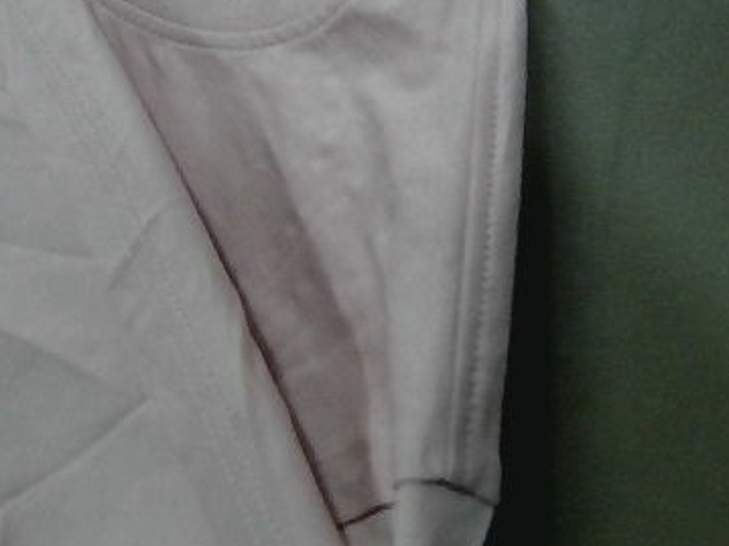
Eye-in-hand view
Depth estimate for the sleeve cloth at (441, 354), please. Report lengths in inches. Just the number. 7.0
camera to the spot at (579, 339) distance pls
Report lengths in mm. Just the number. 228
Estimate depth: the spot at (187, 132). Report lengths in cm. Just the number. 24.6
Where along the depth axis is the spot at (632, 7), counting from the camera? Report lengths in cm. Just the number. 22.8
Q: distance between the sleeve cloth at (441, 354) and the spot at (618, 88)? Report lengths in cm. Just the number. 9.1
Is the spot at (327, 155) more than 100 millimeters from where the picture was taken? Yep
